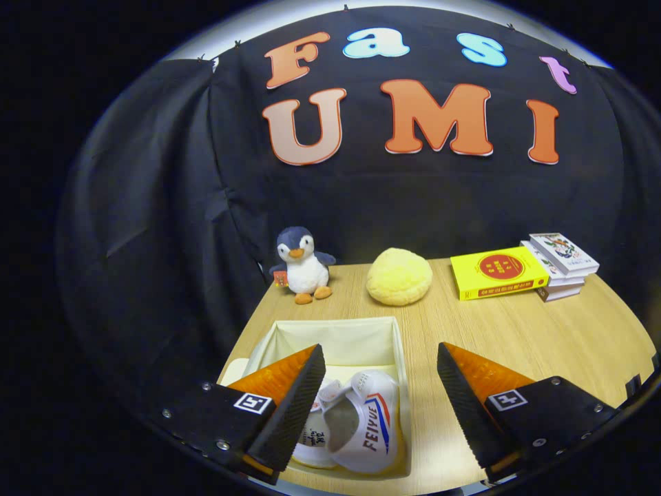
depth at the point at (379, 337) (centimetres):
31.4
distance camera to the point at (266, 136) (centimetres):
74.7
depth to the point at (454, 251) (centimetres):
75.2
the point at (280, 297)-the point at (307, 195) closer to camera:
point at (280, 297)
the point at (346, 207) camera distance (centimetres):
80.1
